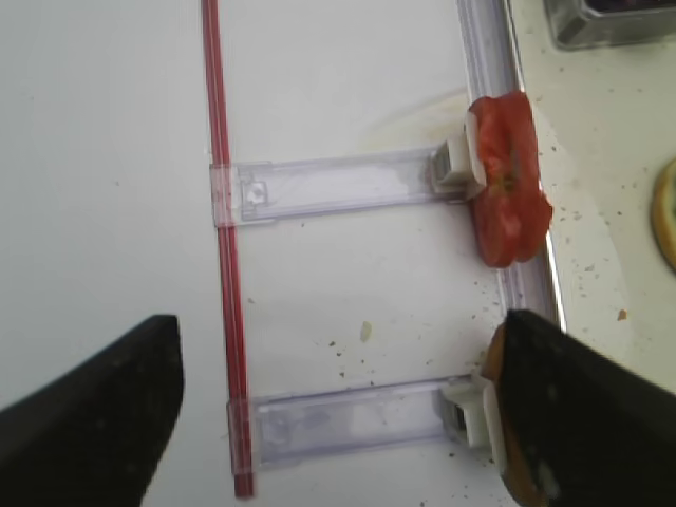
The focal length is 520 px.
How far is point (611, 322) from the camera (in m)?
0.308
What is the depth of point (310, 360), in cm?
30.4
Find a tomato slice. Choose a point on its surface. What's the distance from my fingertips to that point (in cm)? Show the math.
Where the fingertips would meet: pixel (343, 348), depth: about 12.1 cm
Tomato slice: pixel (512, 211), depth: about 26.4 cm
Forward = object depth - fingertip depth = 26.4 - 12.1 = 14.3 cm
Right of the fingertips: about 8.7 cm
Down from the fingertips: about -3.7 cm
Total distance = sqrt(forward^2 + right^2 + down^2) = sqrt(14.3^2 + 8.7^2 + (-3.7)^2) = 17.1 cm
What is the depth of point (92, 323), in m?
0.304
